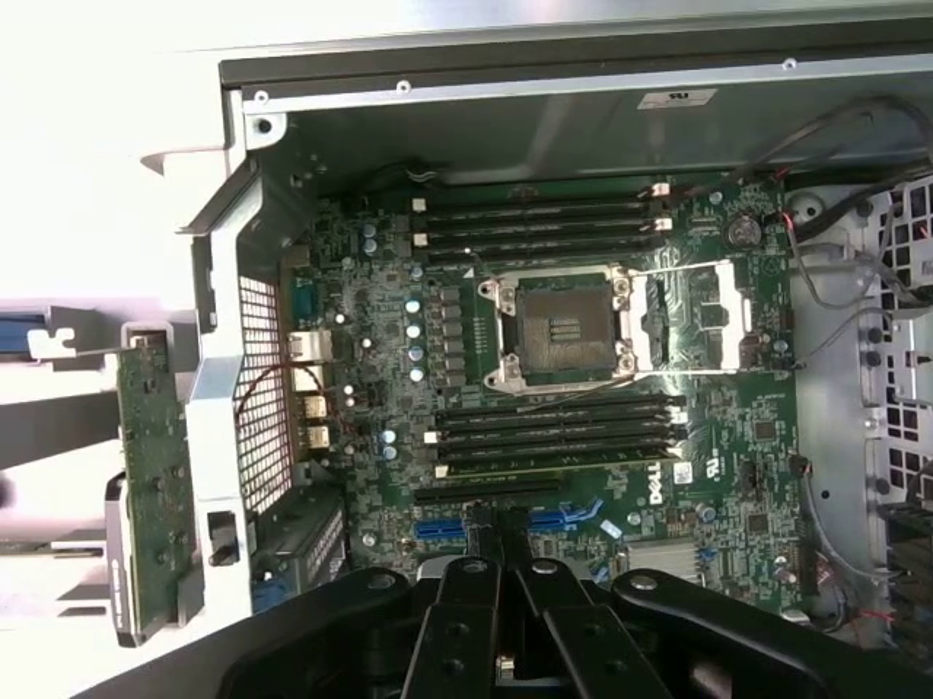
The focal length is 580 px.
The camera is three hundred sixty-eight millimetres above the tabletop.
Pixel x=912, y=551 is seventy-four millimetres above the tabletop.
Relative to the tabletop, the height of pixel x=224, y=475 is one hundred sixty-eight millimetres.
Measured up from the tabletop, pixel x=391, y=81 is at one hundred sixty-five millimetres.
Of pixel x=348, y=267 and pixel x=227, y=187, pixel x=227, y=187 is higher.
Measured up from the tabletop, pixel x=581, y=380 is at seventeen millimetres.
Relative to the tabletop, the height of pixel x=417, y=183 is twenty-seven millimetres.
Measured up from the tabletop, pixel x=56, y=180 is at zero millimetres.
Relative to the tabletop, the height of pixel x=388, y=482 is eighteen millimetres.
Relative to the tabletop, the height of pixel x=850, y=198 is zero millimetres.
